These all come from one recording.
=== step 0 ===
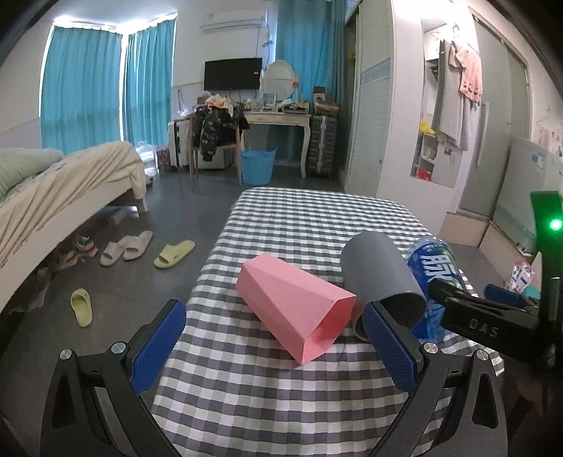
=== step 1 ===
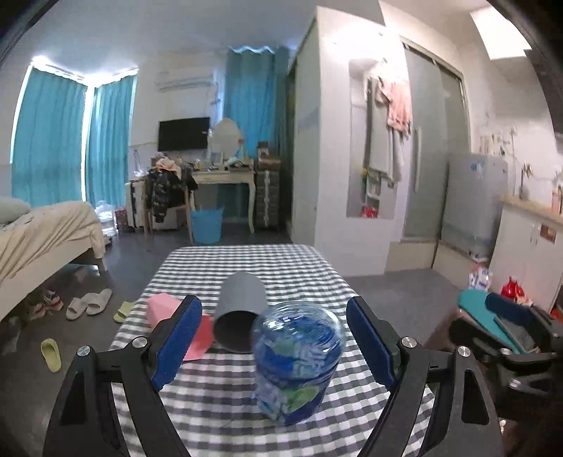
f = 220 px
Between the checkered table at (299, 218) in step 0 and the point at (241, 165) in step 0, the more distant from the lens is the point at (241, 165) in step 0.
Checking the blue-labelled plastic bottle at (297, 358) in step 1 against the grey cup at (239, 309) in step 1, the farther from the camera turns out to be the grey cup.
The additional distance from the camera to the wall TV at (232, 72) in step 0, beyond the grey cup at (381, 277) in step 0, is 183.8 cm.
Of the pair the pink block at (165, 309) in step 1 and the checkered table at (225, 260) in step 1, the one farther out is the checkered table.
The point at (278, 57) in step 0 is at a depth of 189.6 cm.
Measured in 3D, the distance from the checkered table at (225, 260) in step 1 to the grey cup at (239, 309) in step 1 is 29.2 cm.
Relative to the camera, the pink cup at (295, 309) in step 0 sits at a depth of 14.6 cm.
